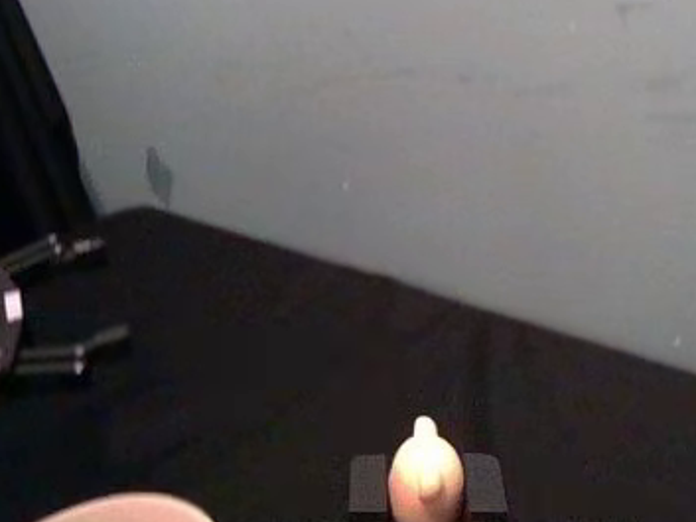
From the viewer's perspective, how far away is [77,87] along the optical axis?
954 mm

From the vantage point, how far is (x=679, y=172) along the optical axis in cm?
41.2

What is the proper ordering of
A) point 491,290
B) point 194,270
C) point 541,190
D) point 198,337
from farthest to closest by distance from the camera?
point 194,270 > point 198,337 > point 491,290 > point 541,190

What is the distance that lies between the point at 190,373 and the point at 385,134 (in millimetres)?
231

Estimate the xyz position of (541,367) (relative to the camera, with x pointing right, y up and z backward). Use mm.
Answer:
(124, -68, -493)

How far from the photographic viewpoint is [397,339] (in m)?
0.562

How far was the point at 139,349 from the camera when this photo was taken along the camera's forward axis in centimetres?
64.3

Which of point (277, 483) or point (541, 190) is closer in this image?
point (277, 483)

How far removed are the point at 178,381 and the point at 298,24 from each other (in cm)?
28.5

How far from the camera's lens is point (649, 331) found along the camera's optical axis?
478 millimetres

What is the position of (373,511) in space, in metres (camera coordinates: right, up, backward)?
(0.005, -0.046, -0.145)

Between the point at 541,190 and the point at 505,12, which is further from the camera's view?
the point at 541,190

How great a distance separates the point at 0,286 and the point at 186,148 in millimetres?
394

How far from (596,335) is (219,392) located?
0.263m

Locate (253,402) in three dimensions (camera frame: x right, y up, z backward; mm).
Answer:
(-64, -96, -536)

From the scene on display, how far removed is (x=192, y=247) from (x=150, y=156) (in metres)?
0.153

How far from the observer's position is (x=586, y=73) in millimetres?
427

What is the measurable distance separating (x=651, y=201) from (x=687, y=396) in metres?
0.114

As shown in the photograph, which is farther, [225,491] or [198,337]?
[198,337]

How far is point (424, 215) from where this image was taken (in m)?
0.588

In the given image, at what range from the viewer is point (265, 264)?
0.730 meters

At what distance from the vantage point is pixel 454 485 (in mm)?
149

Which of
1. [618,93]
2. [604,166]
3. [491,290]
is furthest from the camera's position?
[491,290]
